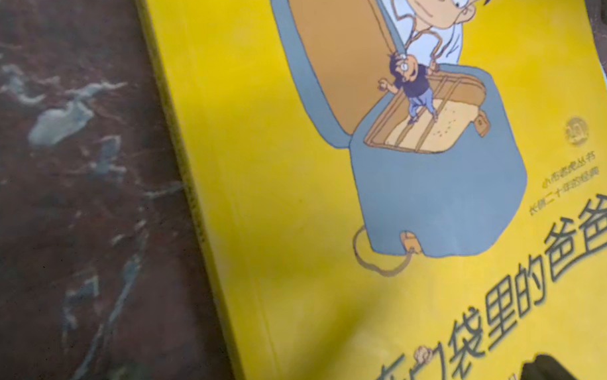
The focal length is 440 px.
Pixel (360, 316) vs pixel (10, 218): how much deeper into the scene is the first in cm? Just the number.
2.2
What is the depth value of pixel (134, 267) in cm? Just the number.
11.2
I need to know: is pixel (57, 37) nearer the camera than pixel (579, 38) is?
Yes.
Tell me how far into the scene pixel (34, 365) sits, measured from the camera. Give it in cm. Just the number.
10.4
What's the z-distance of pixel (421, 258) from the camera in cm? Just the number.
13.0
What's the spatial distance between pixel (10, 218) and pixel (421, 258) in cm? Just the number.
10.1
